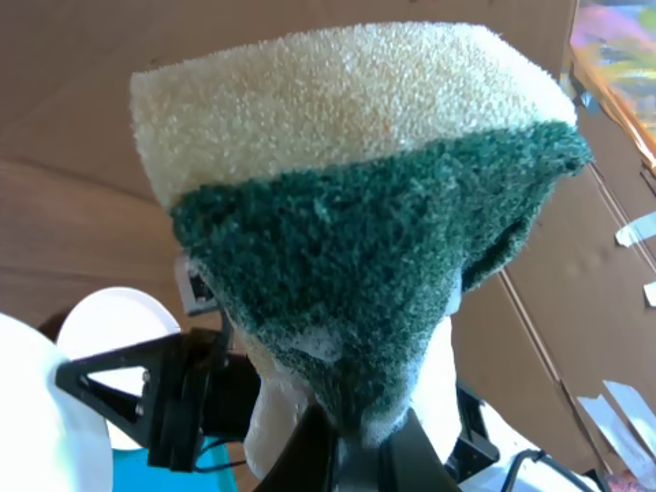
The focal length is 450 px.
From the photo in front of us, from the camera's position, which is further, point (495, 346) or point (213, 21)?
point (495, 346)

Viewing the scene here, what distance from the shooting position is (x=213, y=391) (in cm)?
28.7

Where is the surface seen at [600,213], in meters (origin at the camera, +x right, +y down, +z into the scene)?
(0.642, -0.076, 1.001)

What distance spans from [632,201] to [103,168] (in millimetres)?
1072

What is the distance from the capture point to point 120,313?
0.58 meters

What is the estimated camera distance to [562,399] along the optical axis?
0.98 meters

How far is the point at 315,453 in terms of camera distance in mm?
64

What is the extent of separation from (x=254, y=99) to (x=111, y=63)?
0.52m

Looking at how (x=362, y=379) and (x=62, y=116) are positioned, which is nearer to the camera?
(x=362, y=379)

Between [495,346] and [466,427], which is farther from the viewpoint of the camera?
[495,346]

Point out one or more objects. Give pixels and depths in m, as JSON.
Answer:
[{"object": "sponge", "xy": [356, 234], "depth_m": 0.053}]

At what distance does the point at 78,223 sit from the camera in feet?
2.00

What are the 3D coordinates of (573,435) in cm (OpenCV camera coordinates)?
(55.4, 42.8, 96.0)

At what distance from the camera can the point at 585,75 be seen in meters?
1.07

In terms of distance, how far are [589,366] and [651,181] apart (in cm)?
44.8

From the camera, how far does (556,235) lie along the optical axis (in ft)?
3.40

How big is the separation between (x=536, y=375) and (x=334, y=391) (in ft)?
3.60

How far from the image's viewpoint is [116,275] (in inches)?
24.46
